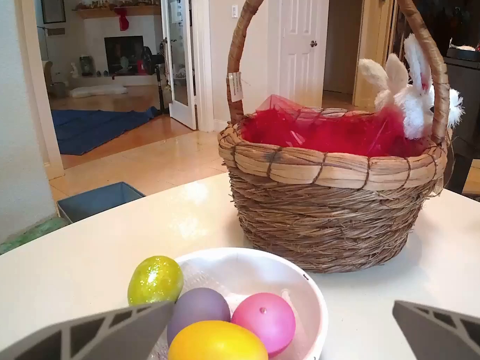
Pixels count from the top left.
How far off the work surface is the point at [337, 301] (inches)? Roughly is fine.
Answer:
Around 0 inches
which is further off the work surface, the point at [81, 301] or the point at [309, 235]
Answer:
The point at [309, 235]
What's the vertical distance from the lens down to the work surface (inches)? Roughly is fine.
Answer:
Around 8 inches
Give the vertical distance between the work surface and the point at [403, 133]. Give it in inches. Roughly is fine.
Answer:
Around 5 inches
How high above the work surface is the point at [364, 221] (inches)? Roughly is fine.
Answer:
Around 3 inches
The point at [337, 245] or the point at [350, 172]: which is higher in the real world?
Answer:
The point at [350, 172]
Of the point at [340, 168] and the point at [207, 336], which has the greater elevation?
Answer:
The point at [340, 168]
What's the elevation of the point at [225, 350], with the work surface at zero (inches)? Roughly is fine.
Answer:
Around 3 inches
